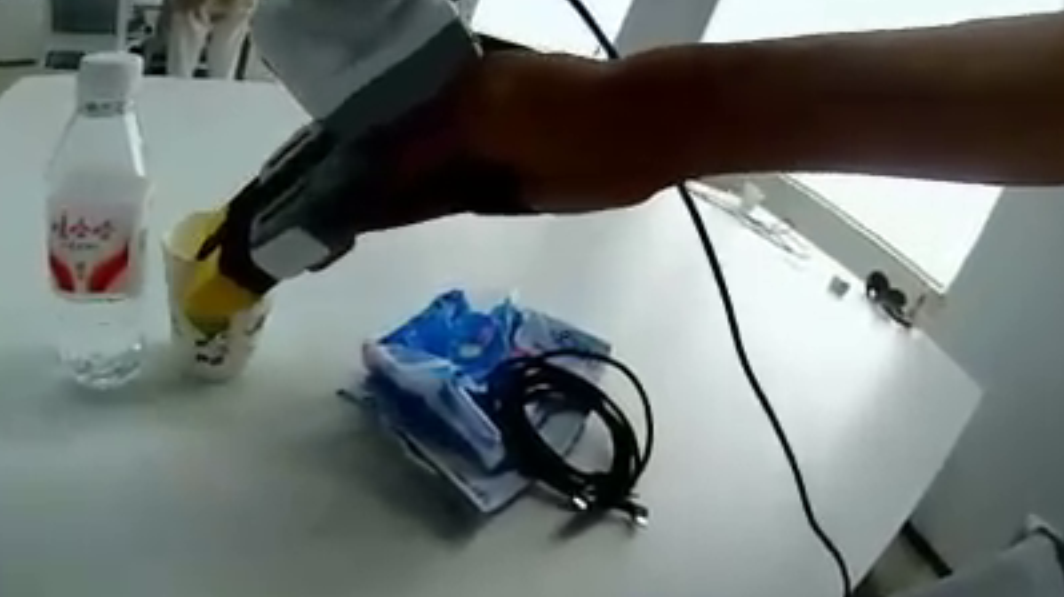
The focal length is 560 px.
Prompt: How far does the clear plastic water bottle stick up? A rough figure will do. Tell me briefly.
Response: The clear plastic water bottle stands 166 millimeters high.

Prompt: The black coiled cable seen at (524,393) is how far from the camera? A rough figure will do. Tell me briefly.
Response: The distance between the lens and the black coiled cable seen at (524,393) is 347 millimeters.

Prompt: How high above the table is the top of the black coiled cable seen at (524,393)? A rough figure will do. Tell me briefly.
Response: The top of the black coiled cable seen at (524,393) is 28 millimeters above the table.

